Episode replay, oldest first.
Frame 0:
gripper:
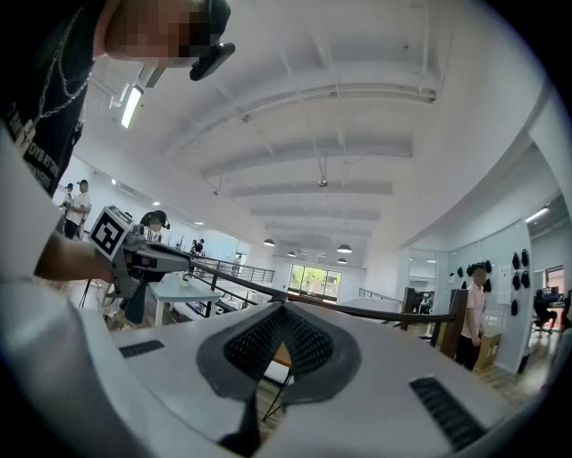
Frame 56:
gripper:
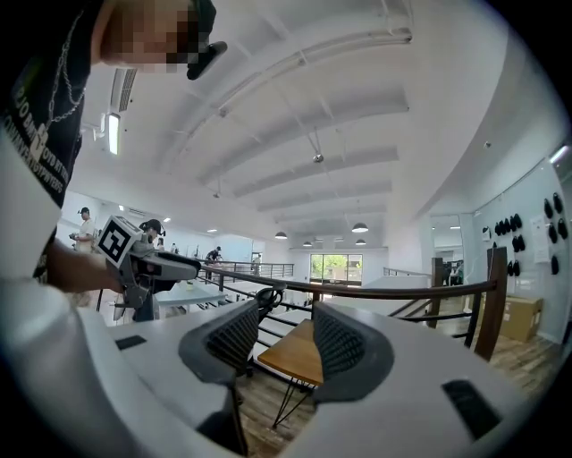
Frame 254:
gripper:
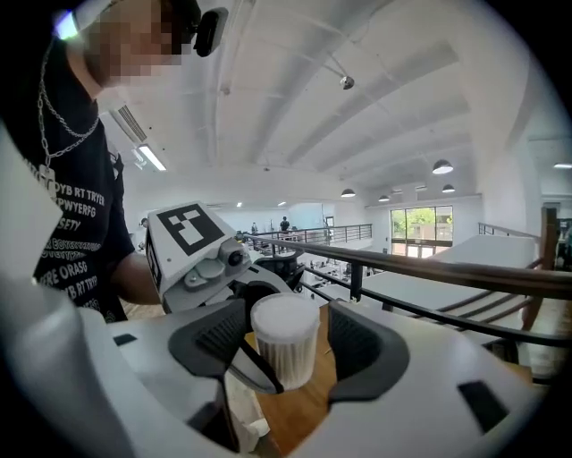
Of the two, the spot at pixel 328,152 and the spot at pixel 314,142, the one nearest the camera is the spot at pixel 314,142.
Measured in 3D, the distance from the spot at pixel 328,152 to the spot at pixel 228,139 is 3.10 m.
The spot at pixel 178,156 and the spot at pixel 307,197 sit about 4.44 m from each other.
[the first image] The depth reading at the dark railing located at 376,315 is 0.99 m.
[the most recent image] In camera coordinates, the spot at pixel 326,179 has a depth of 5.24 m.
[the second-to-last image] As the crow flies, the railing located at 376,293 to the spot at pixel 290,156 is 3.27 m.
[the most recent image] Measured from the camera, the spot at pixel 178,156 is 2.84 m away.
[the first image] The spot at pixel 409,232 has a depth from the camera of 2.04 m.
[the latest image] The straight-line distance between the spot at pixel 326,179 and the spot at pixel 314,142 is 2.05 m.
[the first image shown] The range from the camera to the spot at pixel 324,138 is 2.18 m.
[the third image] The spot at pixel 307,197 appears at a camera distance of 5.07 m.
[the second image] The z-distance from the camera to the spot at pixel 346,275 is 5.94 m.
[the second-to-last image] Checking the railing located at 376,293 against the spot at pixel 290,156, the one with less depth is the railing located at 376,293.
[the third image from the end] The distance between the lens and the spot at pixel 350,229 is 5.55 m.
